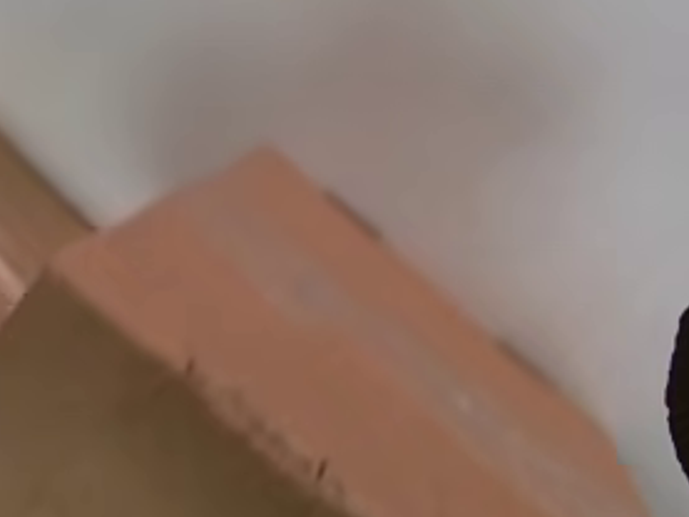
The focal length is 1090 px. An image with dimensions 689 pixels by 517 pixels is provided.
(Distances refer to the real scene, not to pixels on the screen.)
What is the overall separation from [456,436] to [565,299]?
6.63 inches

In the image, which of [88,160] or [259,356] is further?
[88,160]

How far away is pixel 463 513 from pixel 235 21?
0.756 ft

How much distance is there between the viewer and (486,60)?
1.319 feet

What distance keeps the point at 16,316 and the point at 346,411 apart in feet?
0.247

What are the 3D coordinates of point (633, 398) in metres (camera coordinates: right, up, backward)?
(0.113, -0.056, -0.441)

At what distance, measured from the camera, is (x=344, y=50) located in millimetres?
401

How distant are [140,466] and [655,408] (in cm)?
30.3

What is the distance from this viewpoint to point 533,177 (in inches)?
16.33

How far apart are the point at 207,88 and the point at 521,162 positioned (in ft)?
0.395

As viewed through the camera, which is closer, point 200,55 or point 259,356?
point 259,356

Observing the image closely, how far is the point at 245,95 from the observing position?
40.5 centimetres

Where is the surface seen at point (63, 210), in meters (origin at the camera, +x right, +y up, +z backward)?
(-0.109, 0.019, -0.411)

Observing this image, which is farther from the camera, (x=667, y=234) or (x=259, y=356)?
(x=667, y=234)

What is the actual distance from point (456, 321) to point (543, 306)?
0.045m

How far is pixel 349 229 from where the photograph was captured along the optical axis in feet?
1.306

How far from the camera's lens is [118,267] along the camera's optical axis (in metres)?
0.201

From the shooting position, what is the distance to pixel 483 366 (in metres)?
0.376

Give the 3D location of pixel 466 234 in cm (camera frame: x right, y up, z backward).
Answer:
(4.5, 0.9, -42.1)

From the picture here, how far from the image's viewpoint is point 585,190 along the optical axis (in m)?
0.416

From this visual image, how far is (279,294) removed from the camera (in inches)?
10.21
